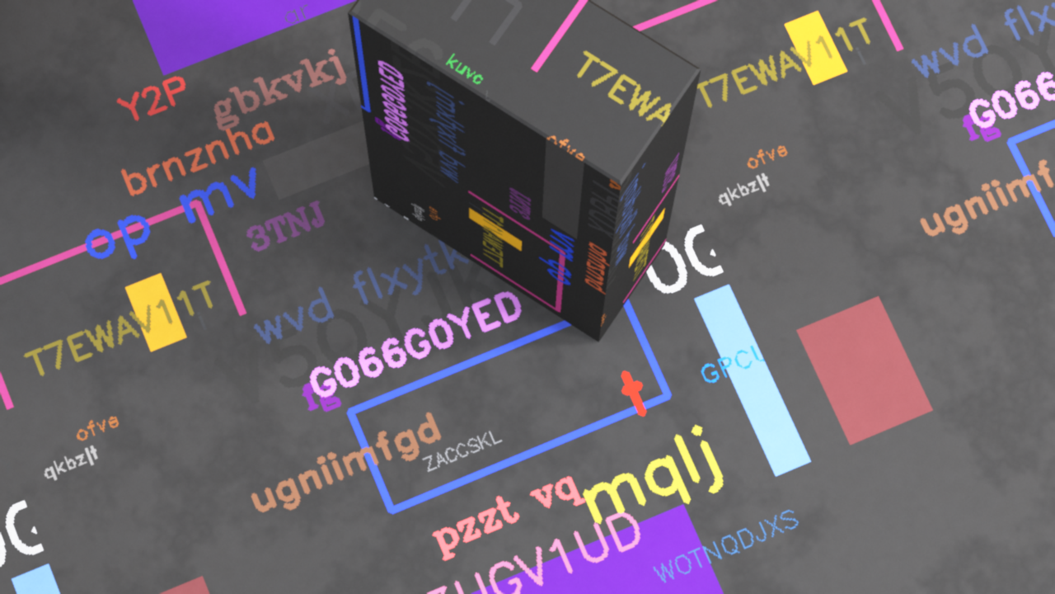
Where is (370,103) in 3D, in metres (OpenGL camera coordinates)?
(-0.047, 0.058, -0.810)

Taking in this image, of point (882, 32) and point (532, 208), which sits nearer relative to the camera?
point (532, 208)

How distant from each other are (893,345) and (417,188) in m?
0.168

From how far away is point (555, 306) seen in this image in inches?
34.91

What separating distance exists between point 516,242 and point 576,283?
0.023 metres

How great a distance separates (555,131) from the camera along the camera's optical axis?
736mm

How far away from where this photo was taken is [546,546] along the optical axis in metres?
0.875

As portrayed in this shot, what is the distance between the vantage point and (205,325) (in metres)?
0.894

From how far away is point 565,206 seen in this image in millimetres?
782

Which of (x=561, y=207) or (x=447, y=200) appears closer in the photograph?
(x=561, y=207)

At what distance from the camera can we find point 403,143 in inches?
32.56

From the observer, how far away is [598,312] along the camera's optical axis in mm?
860

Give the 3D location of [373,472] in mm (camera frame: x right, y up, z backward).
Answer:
(-50, -57, -881)

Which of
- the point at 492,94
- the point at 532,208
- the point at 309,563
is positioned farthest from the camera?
the point at 309,563

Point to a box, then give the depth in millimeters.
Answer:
(527, 139), 748 millimeters

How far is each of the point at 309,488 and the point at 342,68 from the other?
0.480 feet

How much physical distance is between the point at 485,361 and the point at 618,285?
0.063 m

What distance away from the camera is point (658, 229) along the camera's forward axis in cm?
86.2
